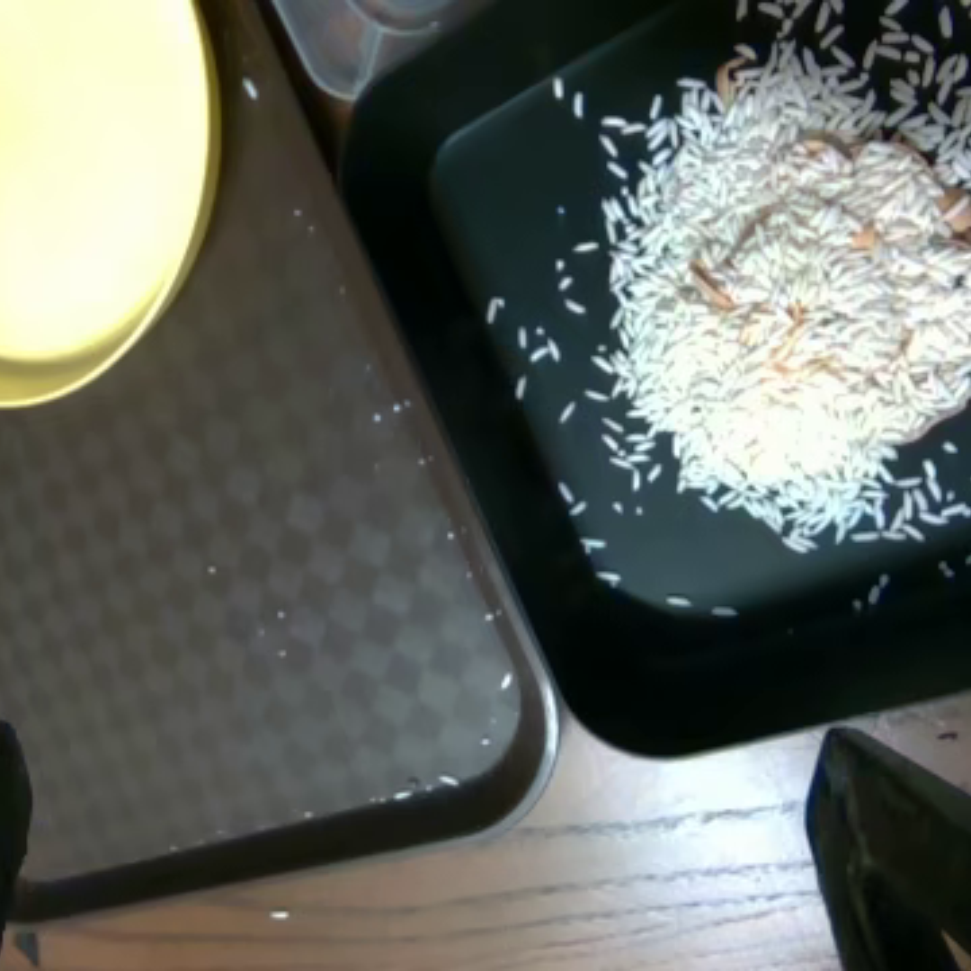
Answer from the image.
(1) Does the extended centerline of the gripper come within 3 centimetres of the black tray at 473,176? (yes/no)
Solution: no
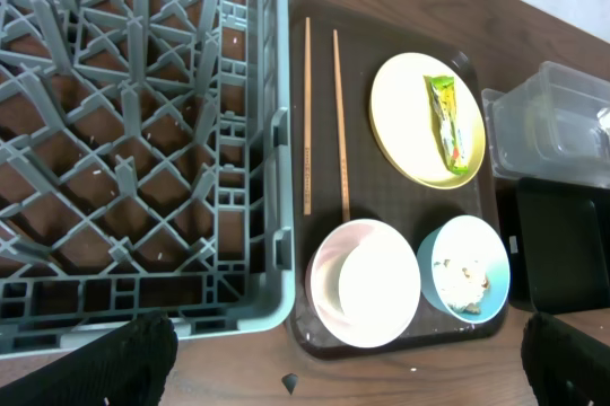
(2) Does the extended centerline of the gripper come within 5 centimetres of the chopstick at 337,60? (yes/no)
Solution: yes
